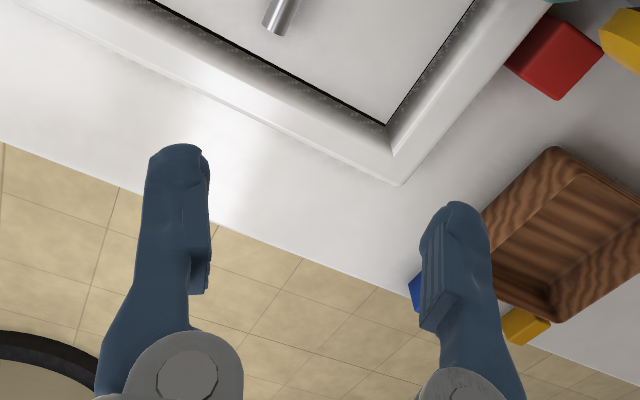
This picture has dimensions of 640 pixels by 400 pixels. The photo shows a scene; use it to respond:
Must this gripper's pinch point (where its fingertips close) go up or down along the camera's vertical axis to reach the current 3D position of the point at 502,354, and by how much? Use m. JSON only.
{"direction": "down", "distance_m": 0.033}

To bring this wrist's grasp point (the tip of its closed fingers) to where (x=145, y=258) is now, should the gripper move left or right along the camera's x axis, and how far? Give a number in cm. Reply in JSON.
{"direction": "left", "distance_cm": 3.7}

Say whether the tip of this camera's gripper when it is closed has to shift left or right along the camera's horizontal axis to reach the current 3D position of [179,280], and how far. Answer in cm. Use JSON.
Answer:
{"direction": "left", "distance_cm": 2.9}

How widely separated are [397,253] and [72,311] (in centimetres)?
200.8

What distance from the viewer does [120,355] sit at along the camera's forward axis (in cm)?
6.2

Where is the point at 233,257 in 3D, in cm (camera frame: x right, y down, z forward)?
(-38.6, 25.7, 169.7)

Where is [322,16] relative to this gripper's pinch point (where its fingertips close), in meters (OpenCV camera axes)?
(0.001, -0.149, 0.184)

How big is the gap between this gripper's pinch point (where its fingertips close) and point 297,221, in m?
0.354

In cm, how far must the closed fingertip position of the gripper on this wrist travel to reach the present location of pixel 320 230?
36.3

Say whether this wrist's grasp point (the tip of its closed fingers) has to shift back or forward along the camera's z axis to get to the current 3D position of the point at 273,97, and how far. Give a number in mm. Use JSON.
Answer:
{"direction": "forward", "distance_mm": 204}

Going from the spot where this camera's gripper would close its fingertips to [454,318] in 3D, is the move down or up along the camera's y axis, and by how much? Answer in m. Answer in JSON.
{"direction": "down", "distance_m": 0.028}

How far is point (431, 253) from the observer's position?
0.372 ft

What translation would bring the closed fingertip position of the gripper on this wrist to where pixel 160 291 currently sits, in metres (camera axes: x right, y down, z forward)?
(-0.032, 0.017, -0.050)

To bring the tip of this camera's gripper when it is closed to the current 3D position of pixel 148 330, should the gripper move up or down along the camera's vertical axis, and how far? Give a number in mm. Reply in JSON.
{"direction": "down", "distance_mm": 23}

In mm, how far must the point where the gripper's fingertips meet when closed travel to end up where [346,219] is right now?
353

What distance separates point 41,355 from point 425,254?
2519mm

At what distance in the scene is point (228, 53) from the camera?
1.058ft

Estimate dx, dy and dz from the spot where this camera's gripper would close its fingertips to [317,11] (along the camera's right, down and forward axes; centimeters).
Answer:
(-0.3, -15.2, 18.2)

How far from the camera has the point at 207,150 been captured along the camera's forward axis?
41.5 cm

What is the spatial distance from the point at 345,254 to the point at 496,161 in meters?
0.217
